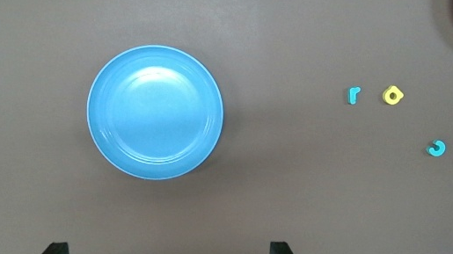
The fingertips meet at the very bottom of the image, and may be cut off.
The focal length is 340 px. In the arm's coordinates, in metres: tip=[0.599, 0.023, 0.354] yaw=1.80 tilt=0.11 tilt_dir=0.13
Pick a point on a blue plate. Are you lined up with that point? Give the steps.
Blue plate: pixel (154, 112)
Going straight down, the gripper lands at: (187, 115)
Gap right in the image ~ -0.050 m
Gap up in the image ~ 0.006 m
Image right, in the arm's axes = (cos(yaw), sin(yaw)) = (cos(1.80), sin(1.80)) = (-0.227, 0.974)
Image up, in the arm's axes = (-sin(yaw), cos(yaw)) = (-0.974, -0.227)
Move = gap right * image right + gap up * image up = -0.050 * (-0.227, 0.974) + 0.006 * (-0.974, -0.227) = (0.006, -0.050) m
New position = tip + move = (0.599, 0.023) + (0.006, -0.050) = (0.605, -0.027) m
Distance to move = sqrt(0.006**2 + (-0.050)**2) = 0.050 m
Lined up (within 0.02 m)? 0.050 >= 0.02, so no
